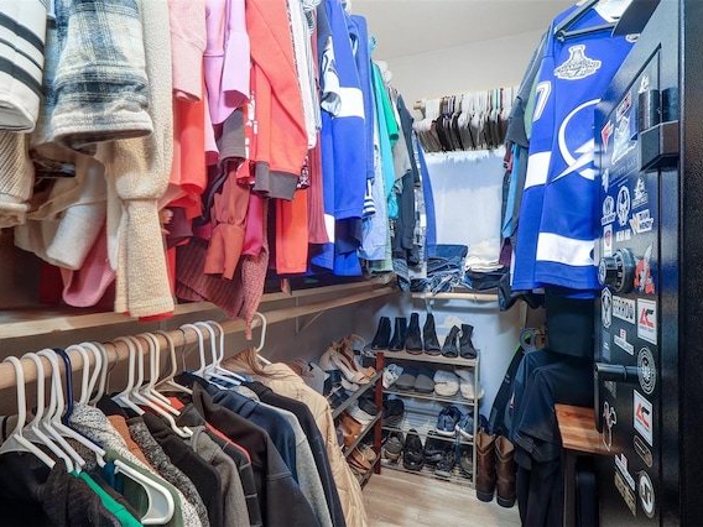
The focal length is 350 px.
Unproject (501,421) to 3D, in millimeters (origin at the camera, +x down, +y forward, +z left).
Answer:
(824, 1831, -786)

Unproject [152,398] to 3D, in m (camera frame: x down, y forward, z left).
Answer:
(0.25, 0.64, 0.36)

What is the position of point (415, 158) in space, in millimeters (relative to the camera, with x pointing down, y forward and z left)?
(-472, 1582, -288)

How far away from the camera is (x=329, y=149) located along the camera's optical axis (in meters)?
0.87

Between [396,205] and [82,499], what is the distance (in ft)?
3.56

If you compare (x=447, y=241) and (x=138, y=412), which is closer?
(x=138, y=412)

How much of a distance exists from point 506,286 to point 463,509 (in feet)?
3.51

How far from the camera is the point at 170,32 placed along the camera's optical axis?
0.46 metres

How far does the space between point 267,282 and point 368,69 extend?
69cm

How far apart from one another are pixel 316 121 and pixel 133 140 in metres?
0.44

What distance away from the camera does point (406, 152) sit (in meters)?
1.35

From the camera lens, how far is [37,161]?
46 centimetres

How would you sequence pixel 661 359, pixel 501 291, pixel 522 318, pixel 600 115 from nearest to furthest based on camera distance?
pixel 661 359 < pixel 600 115 < pixel 501 291 < pixel 522 318

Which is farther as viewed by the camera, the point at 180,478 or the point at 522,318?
the point at 522,318

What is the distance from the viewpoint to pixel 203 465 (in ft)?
1.71

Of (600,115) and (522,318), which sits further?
(522,318)

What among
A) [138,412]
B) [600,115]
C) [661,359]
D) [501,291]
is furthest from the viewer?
[501,291]

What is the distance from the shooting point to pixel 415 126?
1.94 meters

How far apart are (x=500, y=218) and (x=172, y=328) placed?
1.81 meters

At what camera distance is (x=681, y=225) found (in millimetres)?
409

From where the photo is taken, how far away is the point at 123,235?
447 mm

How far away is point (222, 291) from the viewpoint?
2.58 feet

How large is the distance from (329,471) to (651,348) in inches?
23.5
